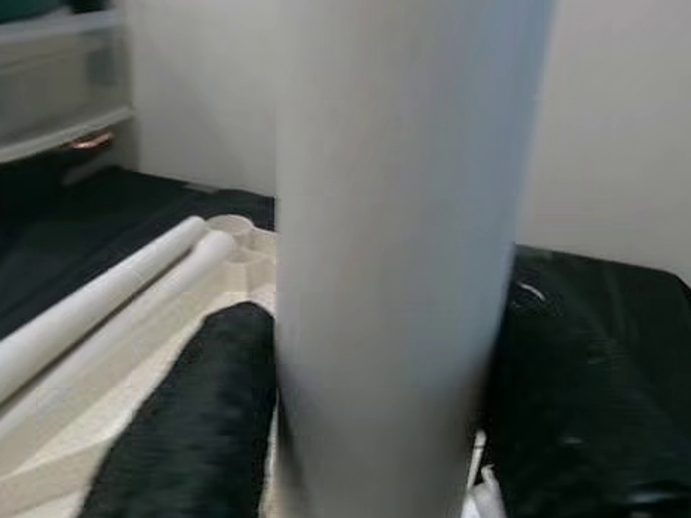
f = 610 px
Query: Which of pixel 282,425 and pixel 484,90 is the camera farther from?
Result: pixel 282,425
Query: How much distance separates the camera from pixel 523,303? Answer in inches. Just the number.
Result: 3
Query: What's the z-distance of pixel 442,448 from the camera? Answer in inches. Just the number.
Result: 3
Query: How far is pixel 424,213 from where the picture was taken? Answer in inches. Just the number.
Result: 3
Query: is pixel 526,2 further away than 5 inches from cam
Result: No.
Query: Let me know whether pixel 429,101 is farther from the camera than 2 inches.
Result: Yes.
Query: how far apart pixel 523,303 and pixel 424,213
Answer in inches. Just the number.
Result: 1
